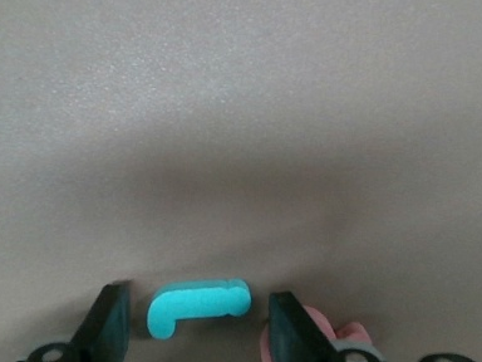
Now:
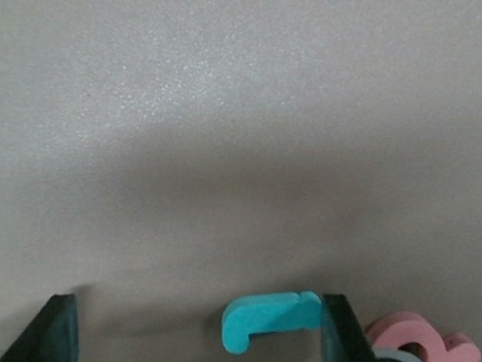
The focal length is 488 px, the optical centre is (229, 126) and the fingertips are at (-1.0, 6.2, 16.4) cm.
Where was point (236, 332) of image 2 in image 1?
[162, 317]
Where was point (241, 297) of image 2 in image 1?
[170, 283]
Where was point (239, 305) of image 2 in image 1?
[166, 291]
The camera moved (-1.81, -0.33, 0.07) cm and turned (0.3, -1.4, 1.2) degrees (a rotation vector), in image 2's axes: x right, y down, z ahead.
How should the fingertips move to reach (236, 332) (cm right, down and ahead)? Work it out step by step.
Same point in image 1: (162, 317)
Lens distortion: small
Without the rotation = (162, 317) rotated by (-0.3, 1.4, -1.2) degrees = (178, 321)
Disparity in x = 178 − 236 = -58 px
Pixels from centre = 178 − 229 = -51 px
Depth = (focal length × move right − pixels from centre × move ahead) / disparity = (488 × (-1.81) − (-51) × 0.07) / (-58) = (-883.28 − (-3.57)) / (-58) = -879.71 / (-58) = 15.2 cm
Right of the camera = (x − centre x) × depth / focal length = (236 − 229) × 15.2 / 488 = 0.2 cm
Down from the camera = (y − centre y) × depth / focal length = (332 − 126) × 15.2 / 488 = 6.4 cm
Offset = (right, down, depth) − fingertips = (0.2, 6.4, 15.2) − (-1.0, 6.2, 16.4) = (1.2, 0.2, -1.2) cm
Between the fingers? yes
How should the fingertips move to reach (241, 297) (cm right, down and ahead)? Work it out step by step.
Same point in image 1: (170, 283)
Lens distortion: small
Without the rotation = (170, 283) rotated by (-0.3, 1.4, -1.2) degrees = (185, 286)
Disparity in x = 185 − 241 = -56 px
Pixels from centre = 185 − 229 = -44 px
Depth = (focal length × move right − pixels from centre × move ahead) / disparity = (488 × (-1.81) − (-44) × 0.07) / (-56) = (-883.28 − (-3.08)) / (-56) = -880.2 / (-56) = 15.7 cm
Right of the camera = (x − centre x) × depth / focal length = (241 − 229) × 15.7 / 488 = 0.4 cm
Down from the camera = (y − centre y) × depth / focal length = (297 − 126) × 15.7 / 488 = 5.5 cm
Offset = (right, down, depth) − fingertips = (0.4, 5.5, 15.7) − (-1.0, 6.2, 16.4) = (1.4, -0.7, -0.7) cm
Between the fingers? yes
